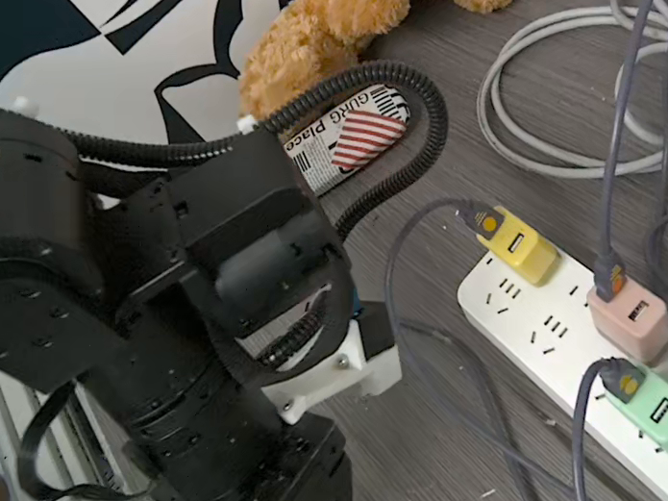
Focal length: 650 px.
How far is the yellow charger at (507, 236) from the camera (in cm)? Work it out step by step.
True size: about 5.9 cm
Edges: (479, 213), (549, 271)
Size in pixels = sqrt((549 - 479)^2 + (271 - 213)^2) = 91 px
Depth = focal length * true size / size in pixels = 650 * 5.9 / 91 = 42.1 cm
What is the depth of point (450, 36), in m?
0.628
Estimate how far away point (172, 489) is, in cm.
28.3
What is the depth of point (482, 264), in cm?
45.7
